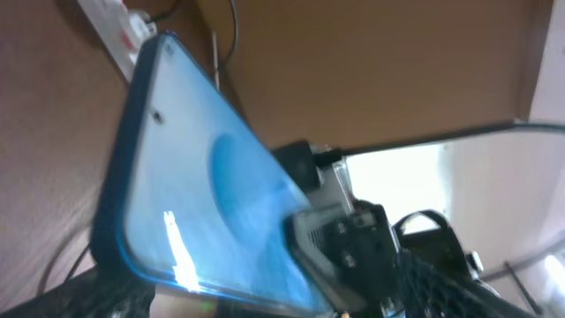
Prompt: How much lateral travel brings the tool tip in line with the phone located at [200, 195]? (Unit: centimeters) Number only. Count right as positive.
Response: -2.2

